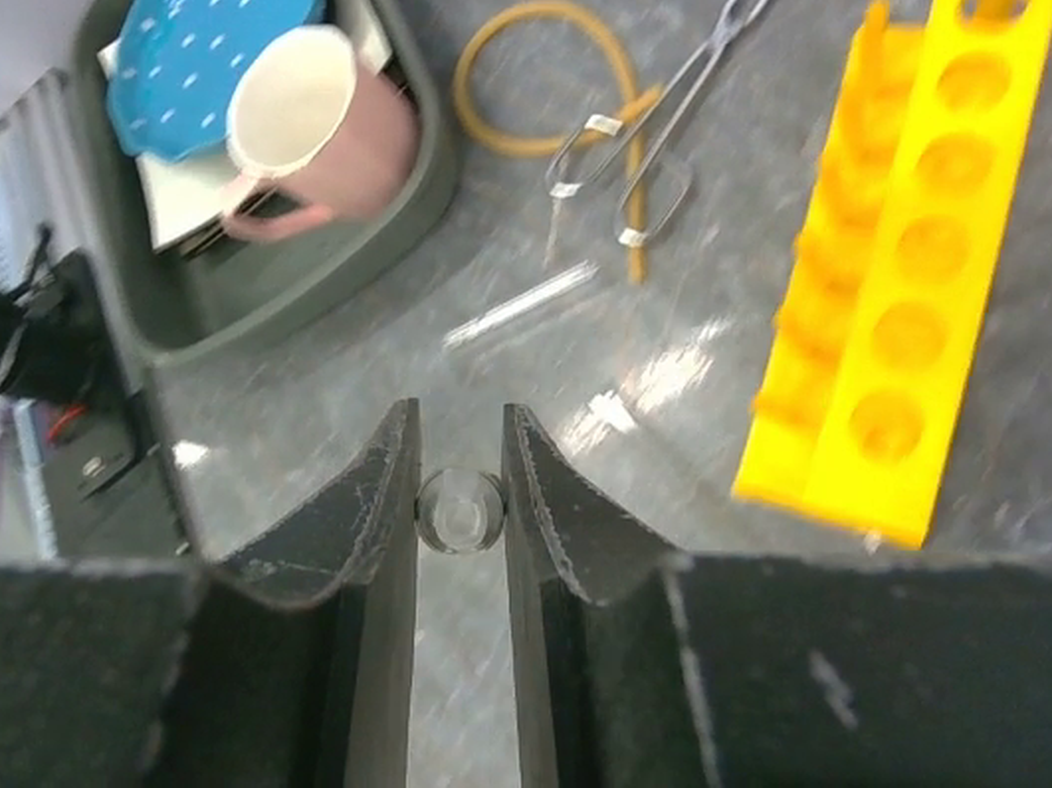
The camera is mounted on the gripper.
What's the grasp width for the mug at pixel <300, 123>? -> About 4 inches.
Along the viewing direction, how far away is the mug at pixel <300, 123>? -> About 17 inches.
